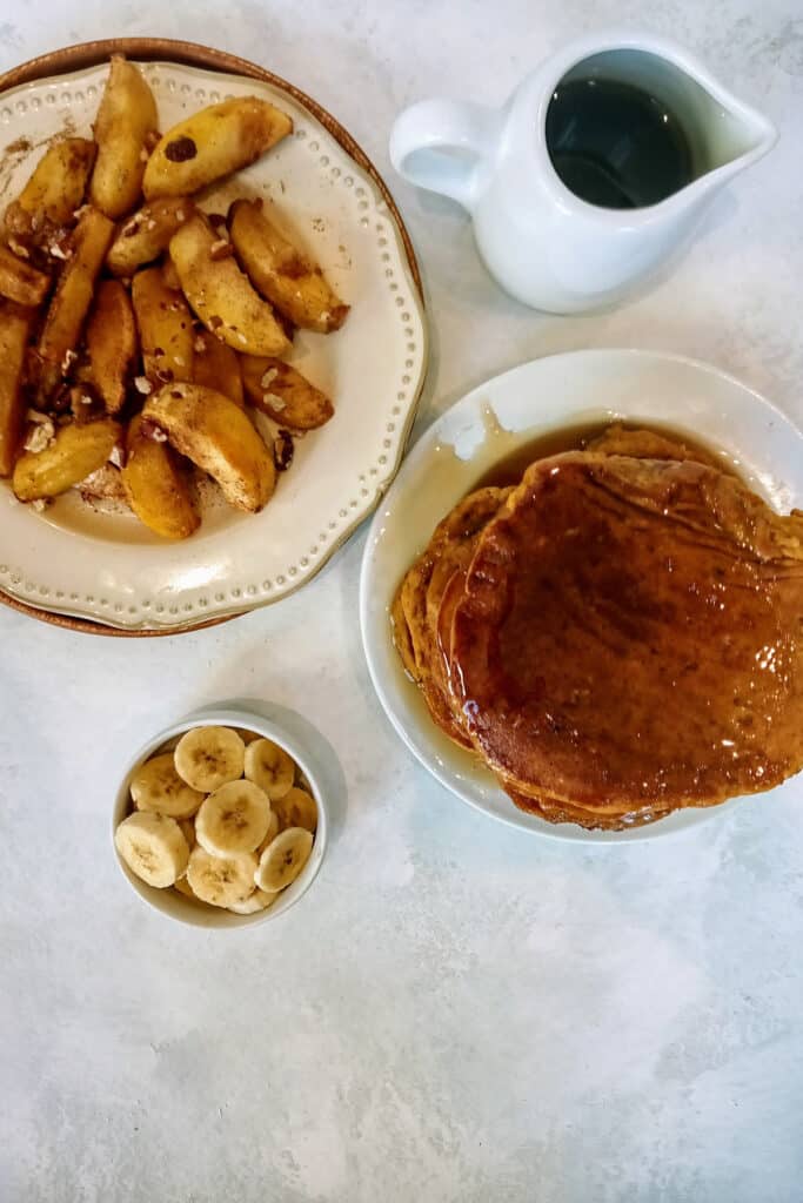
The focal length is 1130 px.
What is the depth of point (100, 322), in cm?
40.7
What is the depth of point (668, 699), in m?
0.377
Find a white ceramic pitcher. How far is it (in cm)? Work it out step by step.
Pixel: (535, 195)
Edge pixels: (405, 177), (773, 127)
Size in pixels = √((773 - 405)² + (177 - 127)²) = 371 px
Actual size ≈ 11.8 cm
Distance = focal length × actual size / size in pixels = 1130 × 11.8 / 371 = 35.9 cm
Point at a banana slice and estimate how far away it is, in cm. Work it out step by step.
Pixel: (233, 819)
Edge pixels: (202, 847), (261, 791)
Size in pixels = √((261 - 202)² + (847 - 791)²) = 81 px
Actual size ≈ 3.2 cm
Distance = focal length × actual size / size in pixels = 1130 × 3.2 / 81 = 44.6 cm
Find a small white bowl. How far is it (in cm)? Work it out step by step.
Pixel: (172, 895)
Edge pixels: (213, 926), (231, 710)
Size in pixels = √((231 - 213)² + (926 - 710)²) = 217 px
Actual size ≈ 8.7 cm
Distance = focal length × actual size / size in pixels = 1130 × 8.7 / 217 = 45.3 cm
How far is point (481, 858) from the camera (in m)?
0.482
